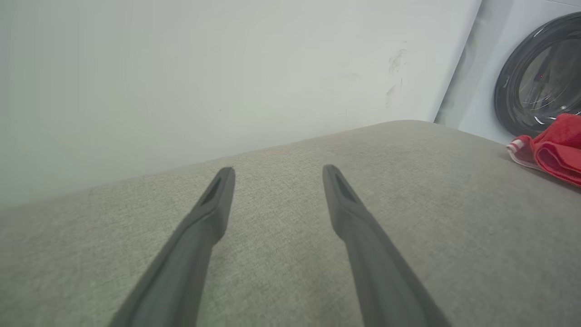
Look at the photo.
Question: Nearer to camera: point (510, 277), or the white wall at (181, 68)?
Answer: point (510, 277)

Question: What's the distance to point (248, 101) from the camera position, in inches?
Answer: 15.8 in

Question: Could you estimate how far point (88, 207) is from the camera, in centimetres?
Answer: 16.7 cm

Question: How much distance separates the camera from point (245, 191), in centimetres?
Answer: 19.5 cm

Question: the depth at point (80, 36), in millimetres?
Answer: 249 mm

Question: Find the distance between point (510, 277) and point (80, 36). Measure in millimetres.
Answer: 457 mm

